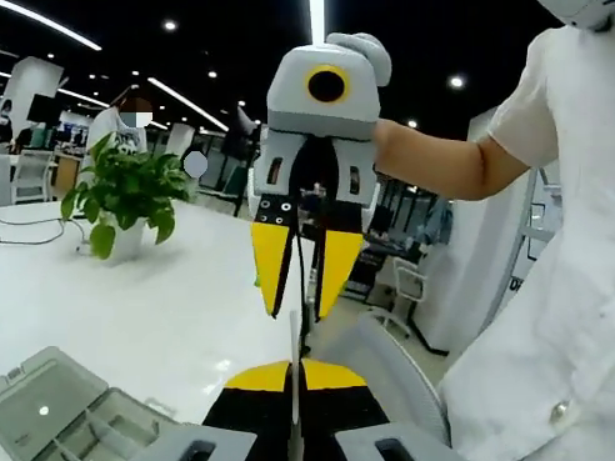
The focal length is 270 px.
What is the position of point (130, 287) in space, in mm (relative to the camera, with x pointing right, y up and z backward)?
(-378, -119, -462)

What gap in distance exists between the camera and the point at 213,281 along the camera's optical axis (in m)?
0.656

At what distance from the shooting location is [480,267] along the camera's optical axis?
1.913 m

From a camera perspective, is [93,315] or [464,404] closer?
[464,404]

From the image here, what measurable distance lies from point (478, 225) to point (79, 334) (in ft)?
8.500

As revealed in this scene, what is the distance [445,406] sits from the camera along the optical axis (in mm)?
176

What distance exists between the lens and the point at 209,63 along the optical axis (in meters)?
3.535

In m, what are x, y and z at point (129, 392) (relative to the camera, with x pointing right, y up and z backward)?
(-0.220, -0.200, -0.224)

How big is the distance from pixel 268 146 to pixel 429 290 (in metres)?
2.731

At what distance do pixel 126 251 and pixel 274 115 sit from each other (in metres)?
0.613

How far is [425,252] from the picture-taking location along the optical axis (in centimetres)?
266.1

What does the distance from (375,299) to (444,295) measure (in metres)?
0.923

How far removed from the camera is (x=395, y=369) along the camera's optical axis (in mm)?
255

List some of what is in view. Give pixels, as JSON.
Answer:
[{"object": "divider", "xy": [295, 344]}]

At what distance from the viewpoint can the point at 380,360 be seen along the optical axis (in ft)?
0.922

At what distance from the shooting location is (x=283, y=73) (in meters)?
0.144

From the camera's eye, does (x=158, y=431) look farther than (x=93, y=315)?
No

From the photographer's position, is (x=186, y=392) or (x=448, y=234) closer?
(x=186, y=392)
